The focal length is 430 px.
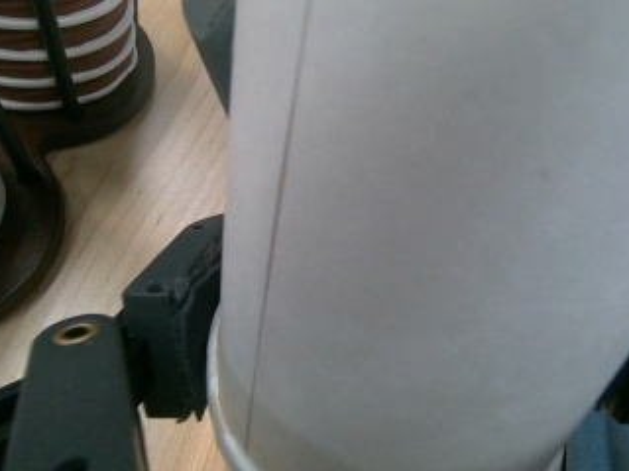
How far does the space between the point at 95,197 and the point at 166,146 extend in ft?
0.144

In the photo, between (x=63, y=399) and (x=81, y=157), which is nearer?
(x=63, y=399)

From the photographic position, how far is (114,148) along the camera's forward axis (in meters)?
0.214

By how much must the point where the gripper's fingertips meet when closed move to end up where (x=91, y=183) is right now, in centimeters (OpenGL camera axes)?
(-12.0, 3.1, -9.0)

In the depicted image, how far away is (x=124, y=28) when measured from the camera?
197 millimetres

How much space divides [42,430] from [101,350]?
1.3 cm

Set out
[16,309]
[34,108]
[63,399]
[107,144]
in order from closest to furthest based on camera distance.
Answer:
[63,399], [16,309], [34,108], [107,144]

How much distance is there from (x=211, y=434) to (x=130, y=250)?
8.5cm

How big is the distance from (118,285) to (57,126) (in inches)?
3.14

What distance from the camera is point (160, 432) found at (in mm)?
161

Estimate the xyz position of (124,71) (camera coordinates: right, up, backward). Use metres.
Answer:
(-0.093, 0.081, -0.213)

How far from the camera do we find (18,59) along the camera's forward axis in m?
0.171

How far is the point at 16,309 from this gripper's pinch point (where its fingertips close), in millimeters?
145

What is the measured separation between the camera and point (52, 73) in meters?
0.179

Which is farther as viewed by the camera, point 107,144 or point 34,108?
point 107,144

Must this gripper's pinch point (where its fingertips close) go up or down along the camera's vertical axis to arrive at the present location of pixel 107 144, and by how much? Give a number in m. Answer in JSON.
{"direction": "up", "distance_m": 0.051}

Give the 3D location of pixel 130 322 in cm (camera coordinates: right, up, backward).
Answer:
(-2.8, -1.4, -6.8)

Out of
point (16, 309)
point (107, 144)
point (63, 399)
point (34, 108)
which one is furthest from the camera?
point (107, 144)

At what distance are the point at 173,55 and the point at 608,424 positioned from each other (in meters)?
0.293

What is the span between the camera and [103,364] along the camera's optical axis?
56 mm

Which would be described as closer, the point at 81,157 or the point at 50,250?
the point at 50,250

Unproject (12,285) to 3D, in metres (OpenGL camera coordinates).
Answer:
(-0.111, -0.019, -0.163)

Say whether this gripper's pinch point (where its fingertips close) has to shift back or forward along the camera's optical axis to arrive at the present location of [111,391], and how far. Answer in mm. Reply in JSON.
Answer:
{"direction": "back", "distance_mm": 60}

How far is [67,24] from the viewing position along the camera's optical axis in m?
0.168

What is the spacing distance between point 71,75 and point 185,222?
0.077 meters

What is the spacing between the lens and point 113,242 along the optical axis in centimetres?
19.1

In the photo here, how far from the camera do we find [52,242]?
6.91 inches
